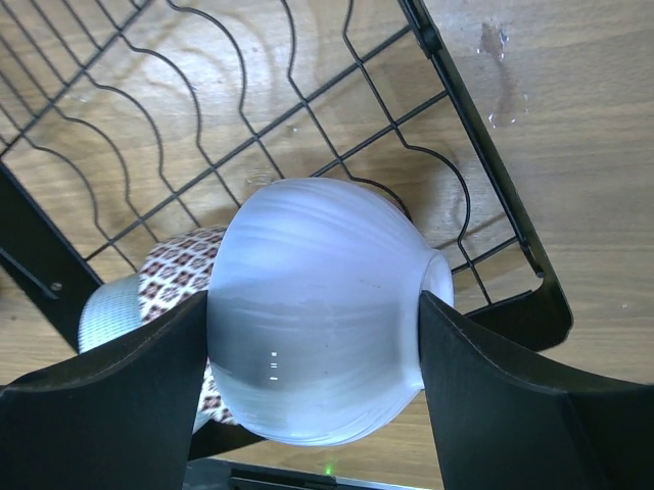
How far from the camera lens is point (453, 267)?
0.859ft

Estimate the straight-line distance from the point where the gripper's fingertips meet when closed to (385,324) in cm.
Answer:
3.0

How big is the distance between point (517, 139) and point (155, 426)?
0.722 ft

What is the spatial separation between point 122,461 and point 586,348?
0.928 ft

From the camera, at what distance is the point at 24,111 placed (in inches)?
11.25

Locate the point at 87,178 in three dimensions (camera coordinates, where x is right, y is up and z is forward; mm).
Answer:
(-182, 52, 298)

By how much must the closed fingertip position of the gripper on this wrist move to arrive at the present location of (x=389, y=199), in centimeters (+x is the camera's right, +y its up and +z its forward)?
(4.4, 5.0, 10.4)

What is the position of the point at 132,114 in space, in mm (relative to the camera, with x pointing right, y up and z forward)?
(-133, 90, 269)

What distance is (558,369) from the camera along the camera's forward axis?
0.08 metres

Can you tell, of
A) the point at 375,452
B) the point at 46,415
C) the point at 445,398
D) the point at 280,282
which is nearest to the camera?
the point at 46,415

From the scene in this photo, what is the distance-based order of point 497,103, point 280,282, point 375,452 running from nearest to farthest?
point 280,282 → point 497,103 → point 375,452

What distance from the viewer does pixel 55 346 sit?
0.39 metres

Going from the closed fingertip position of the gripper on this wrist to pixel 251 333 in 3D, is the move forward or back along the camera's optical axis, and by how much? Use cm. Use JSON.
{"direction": "back", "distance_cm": 2.0}

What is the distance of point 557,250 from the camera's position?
9.56 inches

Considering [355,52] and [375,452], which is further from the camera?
[375,452]

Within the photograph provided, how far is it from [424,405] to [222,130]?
25.6 centimetres

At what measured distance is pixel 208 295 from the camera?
13.9 centimetres

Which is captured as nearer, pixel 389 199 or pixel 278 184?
pixel 278 184

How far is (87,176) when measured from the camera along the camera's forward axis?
0.975ft

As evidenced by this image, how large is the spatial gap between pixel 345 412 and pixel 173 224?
218 millimetres

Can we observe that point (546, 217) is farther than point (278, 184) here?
Yes

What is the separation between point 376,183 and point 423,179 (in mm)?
30

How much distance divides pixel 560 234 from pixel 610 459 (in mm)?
219

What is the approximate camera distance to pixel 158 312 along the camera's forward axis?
0.18m

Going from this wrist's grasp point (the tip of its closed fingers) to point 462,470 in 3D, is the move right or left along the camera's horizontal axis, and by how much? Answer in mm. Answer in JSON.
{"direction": "right", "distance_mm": 37}

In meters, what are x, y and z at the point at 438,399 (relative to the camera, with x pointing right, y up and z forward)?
(0.031, -0.043, 0.113)

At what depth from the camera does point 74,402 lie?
0.218ft
